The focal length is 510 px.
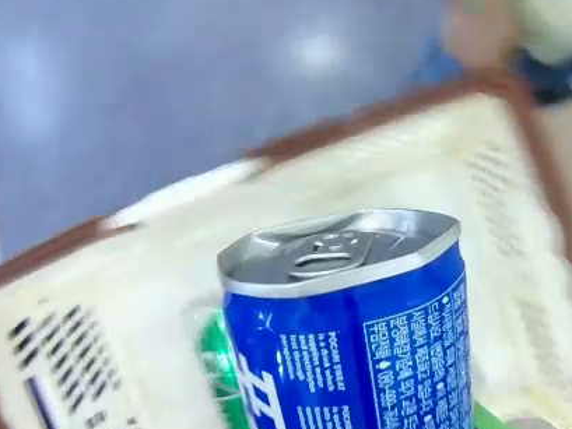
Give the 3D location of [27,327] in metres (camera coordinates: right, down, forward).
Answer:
(-0.204, 0.082, 0.353)

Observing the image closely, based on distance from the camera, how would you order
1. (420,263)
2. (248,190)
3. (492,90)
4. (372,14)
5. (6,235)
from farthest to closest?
(6,235) > (372,14) > (248,190) > (492,90) > (420,263)

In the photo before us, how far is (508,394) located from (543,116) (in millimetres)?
262

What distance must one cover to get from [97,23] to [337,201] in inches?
50.44

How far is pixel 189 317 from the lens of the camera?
46.9 cm

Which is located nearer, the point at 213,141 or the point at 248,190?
the point at 248,190

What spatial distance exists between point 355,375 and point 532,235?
238mm

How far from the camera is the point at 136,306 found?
0.477 m

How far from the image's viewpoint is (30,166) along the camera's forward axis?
143.1cm

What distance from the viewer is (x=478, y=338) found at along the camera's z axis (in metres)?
0.421

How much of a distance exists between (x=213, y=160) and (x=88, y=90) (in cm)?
46.1

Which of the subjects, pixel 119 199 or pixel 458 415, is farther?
pixel 119 199

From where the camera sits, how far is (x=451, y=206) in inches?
16.96

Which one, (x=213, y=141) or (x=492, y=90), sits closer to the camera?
(x=492, y=90)

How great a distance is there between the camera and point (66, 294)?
42.2 cm

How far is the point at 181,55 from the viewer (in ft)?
4.444

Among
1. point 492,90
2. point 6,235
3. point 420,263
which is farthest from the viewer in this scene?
point 6,235

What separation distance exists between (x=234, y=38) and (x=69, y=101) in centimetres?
53.1

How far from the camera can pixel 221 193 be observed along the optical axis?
290 mm

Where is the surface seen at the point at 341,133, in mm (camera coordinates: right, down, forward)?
(28, -41, 254)

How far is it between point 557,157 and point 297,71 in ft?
3.151

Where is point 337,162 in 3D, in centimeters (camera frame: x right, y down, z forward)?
(3.3, -3.4, 32.8)

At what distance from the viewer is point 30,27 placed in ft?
4.704
